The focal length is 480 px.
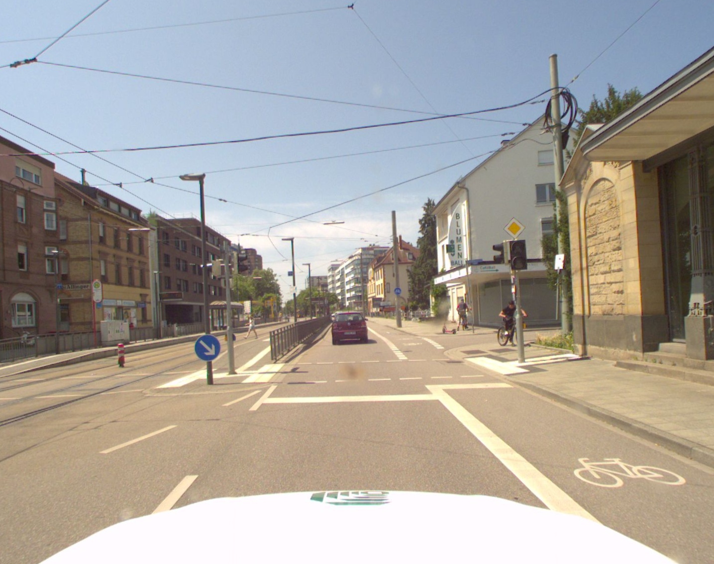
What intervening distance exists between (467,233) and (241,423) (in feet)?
97.6

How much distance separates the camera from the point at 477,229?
34127 millimetres

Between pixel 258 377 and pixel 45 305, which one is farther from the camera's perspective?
pixel 45 305

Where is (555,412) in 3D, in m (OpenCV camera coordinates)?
(2.83, 1.87, 6.95)

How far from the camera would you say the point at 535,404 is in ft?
24.5

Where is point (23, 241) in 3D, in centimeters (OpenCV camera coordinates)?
(-2422, -284, 3443)

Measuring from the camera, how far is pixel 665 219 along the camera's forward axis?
9.98 m

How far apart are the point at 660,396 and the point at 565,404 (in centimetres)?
127

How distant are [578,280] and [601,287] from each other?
2.92 feet

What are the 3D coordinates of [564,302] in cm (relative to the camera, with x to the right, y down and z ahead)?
(640, 66, 1510)

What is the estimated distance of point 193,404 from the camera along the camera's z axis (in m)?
8.29

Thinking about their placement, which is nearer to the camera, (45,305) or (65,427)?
(65,427)

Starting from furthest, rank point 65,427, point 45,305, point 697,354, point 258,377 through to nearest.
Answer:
1. point 45,305
2. point 258,377
3. point 697,354
4. point 65,427

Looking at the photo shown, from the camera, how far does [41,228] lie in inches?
1445

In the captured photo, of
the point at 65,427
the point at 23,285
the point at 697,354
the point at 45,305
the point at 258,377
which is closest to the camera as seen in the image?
the point at 65,427

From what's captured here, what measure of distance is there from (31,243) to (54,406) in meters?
32.3

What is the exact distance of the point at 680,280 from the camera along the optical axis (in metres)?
9.87

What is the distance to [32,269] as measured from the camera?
1386 inches

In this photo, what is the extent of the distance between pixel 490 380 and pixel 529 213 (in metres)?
26.0

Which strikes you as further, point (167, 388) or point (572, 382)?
point (167, 388)

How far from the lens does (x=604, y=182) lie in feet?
37.3

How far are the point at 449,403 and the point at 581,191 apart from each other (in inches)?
290

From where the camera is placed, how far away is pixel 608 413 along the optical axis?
6.35 meters
